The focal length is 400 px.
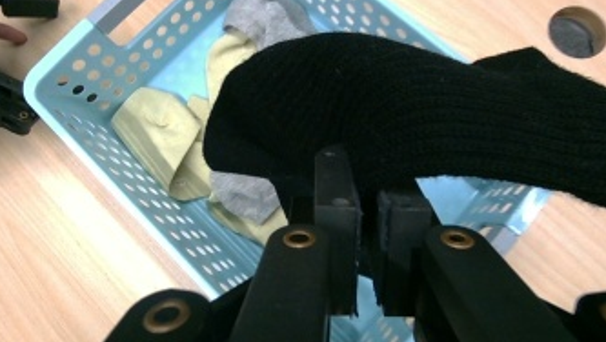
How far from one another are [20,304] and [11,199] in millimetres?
87

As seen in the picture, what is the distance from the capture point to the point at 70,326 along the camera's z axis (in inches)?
12.64

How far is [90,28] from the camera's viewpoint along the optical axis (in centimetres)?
26.9

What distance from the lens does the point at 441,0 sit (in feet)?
1.11

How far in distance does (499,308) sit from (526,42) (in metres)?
0.34

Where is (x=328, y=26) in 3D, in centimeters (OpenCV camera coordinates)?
(2.2, -12.5, 33.6)

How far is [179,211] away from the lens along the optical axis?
300 mm

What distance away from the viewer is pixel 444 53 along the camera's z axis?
24.5 centimetres

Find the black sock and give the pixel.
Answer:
(446,122)

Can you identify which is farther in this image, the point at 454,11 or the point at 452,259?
the point at 454,11

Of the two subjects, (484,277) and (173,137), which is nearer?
(484,277)

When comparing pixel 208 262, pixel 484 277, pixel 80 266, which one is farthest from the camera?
pixel 80 266

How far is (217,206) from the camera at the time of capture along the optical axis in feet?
1.04

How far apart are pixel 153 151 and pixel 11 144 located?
139mm

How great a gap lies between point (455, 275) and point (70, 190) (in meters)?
0.35

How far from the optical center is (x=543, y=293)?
0.959 ft

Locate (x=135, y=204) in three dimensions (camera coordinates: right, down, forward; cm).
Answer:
(-10.2, 2.0, 24.8)

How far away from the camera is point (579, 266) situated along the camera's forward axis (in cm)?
29.3
